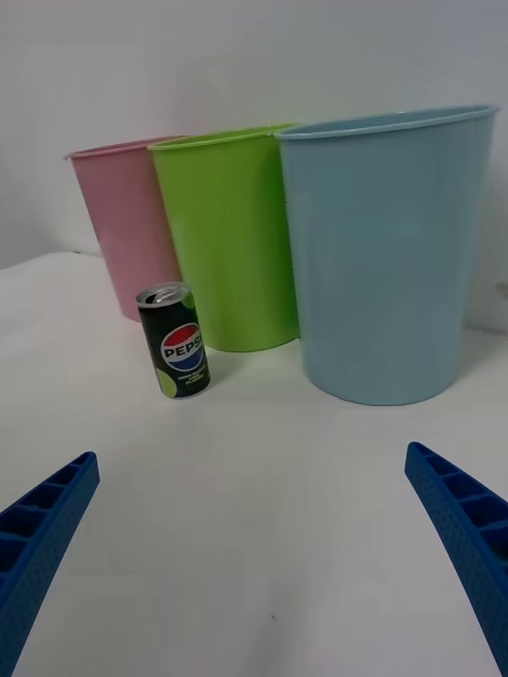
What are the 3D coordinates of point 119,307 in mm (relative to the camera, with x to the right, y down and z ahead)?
(-200, -53, 639)

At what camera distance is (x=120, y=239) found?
521 millimetres

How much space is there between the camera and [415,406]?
0.356 metres

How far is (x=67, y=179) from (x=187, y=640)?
860 mm

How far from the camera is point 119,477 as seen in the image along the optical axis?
328 mm

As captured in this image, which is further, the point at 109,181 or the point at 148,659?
the point at 109,181

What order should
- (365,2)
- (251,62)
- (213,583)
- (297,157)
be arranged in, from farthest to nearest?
1. (251,62)
2. (365,2)
3. (297,157)
4. (213,583)

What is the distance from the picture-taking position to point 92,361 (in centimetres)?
50.2

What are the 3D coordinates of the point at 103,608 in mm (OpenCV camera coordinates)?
(-85, 155, 238)

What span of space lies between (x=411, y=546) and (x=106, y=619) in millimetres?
182

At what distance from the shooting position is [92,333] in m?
0.570

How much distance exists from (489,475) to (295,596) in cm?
15.8

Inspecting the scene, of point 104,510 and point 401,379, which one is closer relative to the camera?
point 104,510

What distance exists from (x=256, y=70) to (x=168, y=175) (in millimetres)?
198

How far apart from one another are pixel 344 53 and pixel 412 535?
0.442 metres

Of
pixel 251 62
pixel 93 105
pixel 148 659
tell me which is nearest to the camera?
pixel 148 659

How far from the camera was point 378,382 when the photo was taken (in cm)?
35.0

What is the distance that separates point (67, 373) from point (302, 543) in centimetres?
34.3

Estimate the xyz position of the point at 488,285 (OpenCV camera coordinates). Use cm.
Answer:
(24.7, -5.9, 42.7)

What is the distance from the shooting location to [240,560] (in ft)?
0.836

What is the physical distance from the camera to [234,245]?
41.1 centimetres

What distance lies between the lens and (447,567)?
234 mm

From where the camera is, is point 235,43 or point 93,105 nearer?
point 235,43
